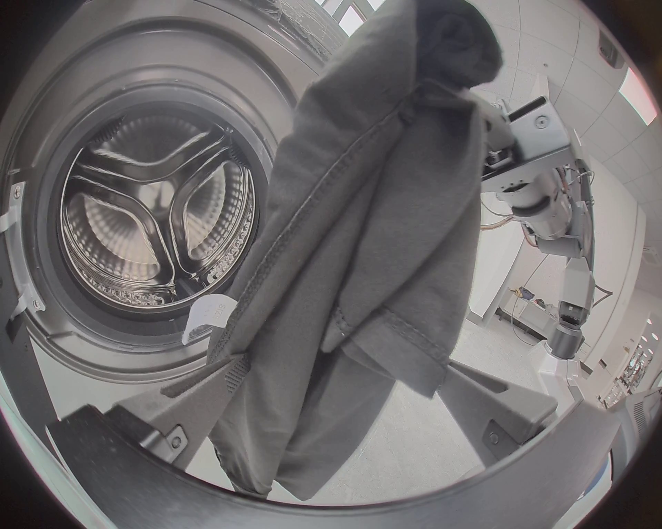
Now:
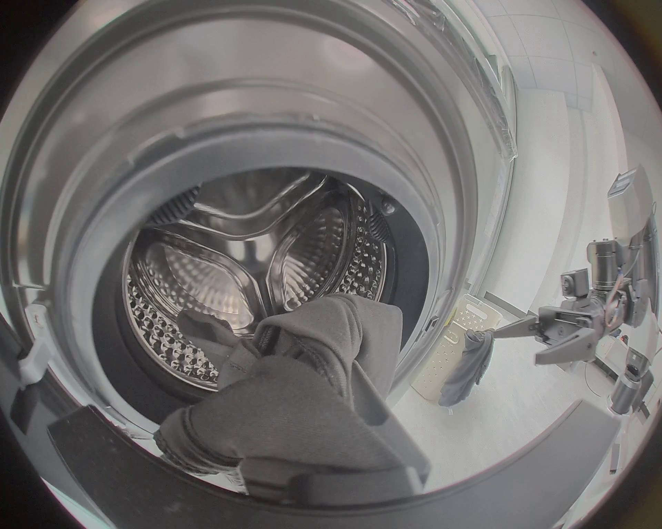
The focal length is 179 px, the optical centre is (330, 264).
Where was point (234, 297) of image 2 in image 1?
[142, 246]
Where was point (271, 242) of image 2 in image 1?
[173, 190]
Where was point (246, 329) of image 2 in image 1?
[155, 279]
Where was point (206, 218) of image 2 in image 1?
[120, 169]
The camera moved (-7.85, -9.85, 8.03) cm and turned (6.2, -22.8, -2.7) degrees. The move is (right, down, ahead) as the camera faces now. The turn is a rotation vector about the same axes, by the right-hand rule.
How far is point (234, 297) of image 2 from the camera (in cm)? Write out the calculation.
Same point in image 1: (142, 246)
Lens distortion: too large to triangulate
Depth by eye ≈ 37.5 cm
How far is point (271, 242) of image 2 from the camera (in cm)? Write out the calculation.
Same point in image 1: (173, 190)
Lens distortion: too large to triangulate
Depth by eye ≈ 35.7 cm
